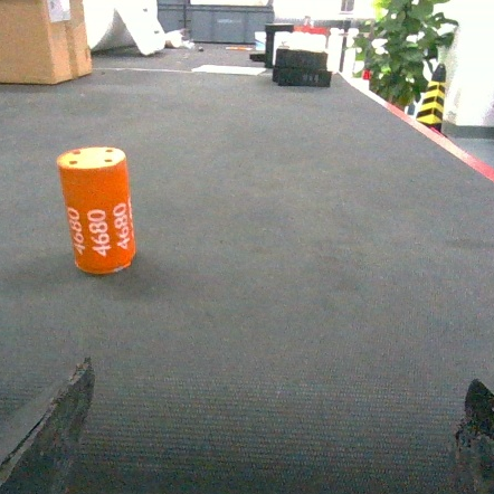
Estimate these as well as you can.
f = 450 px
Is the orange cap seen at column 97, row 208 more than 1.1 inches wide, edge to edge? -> Yes.
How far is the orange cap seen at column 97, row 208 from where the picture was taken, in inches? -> 11.8 inches.
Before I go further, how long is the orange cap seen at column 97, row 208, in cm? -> 9.0 centimeters.
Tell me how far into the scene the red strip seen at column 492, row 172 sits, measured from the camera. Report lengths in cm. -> 58.2 centimeters.
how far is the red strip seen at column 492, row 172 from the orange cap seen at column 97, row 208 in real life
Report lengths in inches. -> 20.7 inches.
